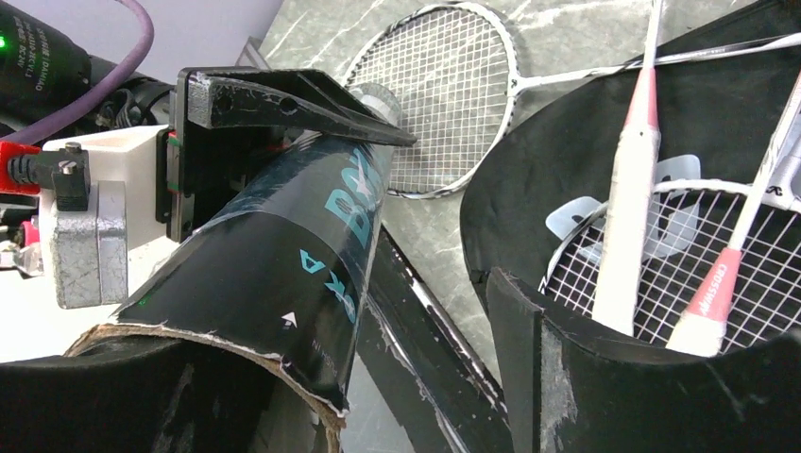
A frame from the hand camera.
Q: With 12 o'clock as straight ahead, which is closer to the direction of the black cover @ <566, 142> for a viewer in front of the camera looking back at it: 9 o'clock or 3 o'clock?
Options: 9 o'clock | 3 o'clock
A: 9 o'clock
Q: Would turning the camera right swing it toward or away from the dark tube @ <273, 256>?
Options: toward | away from
A: away from
Q: Which image direction, left or right, takes a centred tool away from the dark tube @ <273, 256>?
Options: right | left
A: right
Q: Where, left or right, would the white-framed racket @ <699, 256> be in a top-bottom flipped copy of the picture?
Options: left | right
A: right
Q: In a top-bottom mirrored copy of this photo, which side shows the white-framed racket @ <699, 256>, right or left?
Options: right | left
A: right
